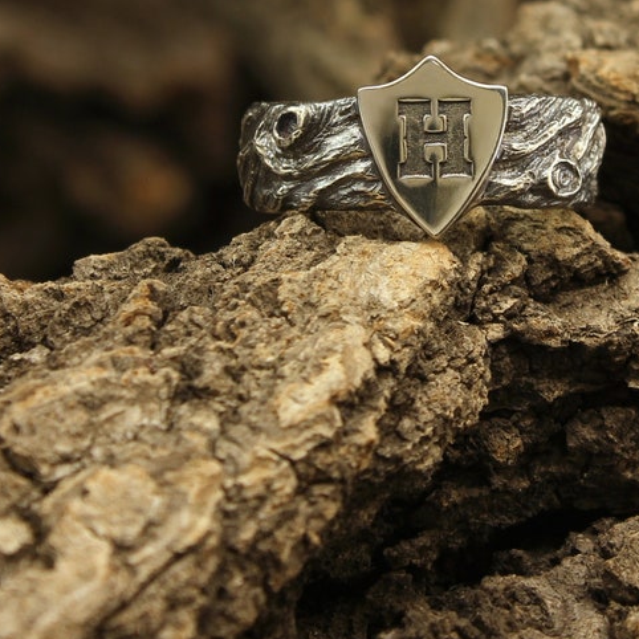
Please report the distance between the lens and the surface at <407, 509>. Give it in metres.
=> Close to 0.108 metres.
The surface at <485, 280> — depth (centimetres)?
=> Depth: 11.0 centimetres.
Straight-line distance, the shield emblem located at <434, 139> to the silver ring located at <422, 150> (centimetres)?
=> Roughly 0.1 centimetres.
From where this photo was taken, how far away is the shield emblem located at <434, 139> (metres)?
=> Close to 0.113 metres.
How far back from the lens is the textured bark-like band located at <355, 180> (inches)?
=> 4.5 inches or so.
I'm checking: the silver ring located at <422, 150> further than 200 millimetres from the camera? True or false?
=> False
